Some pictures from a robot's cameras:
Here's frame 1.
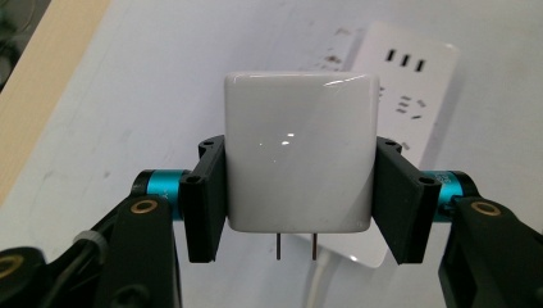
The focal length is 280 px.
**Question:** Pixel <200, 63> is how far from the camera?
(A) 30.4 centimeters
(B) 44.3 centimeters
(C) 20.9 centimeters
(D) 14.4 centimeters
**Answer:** A

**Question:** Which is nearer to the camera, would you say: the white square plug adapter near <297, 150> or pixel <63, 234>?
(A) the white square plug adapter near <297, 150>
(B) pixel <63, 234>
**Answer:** A

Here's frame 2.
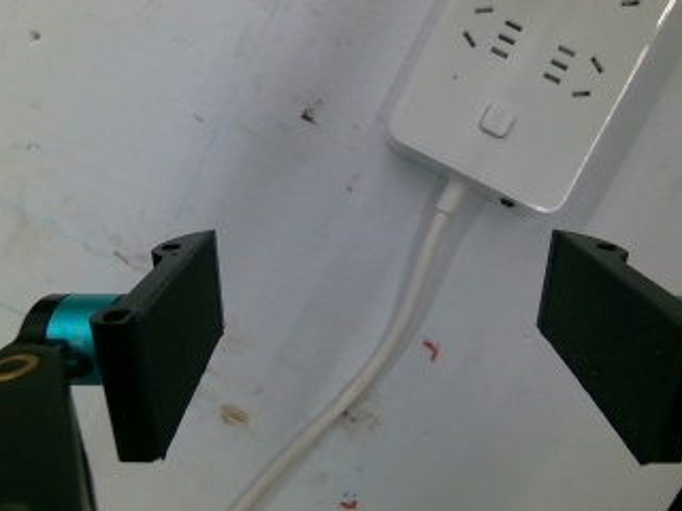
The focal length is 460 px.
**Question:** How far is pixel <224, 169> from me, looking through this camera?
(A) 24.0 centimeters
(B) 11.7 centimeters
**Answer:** A

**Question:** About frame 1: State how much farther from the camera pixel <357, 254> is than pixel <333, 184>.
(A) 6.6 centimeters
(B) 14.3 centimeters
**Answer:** B

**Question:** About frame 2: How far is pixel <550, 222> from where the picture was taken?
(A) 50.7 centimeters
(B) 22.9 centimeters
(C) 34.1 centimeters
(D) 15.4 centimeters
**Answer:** B

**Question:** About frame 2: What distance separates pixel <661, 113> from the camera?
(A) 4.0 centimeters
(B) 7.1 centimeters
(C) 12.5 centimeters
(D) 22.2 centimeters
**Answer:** D

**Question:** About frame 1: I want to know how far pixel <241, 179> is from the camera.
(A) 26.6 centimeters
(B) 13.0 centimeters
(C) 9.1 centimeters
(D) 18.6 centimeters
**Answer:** C

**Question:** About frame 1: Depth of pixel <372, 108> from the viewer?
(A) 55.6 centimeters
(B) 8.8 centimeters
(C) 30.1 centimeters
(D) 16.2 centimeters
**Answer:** B

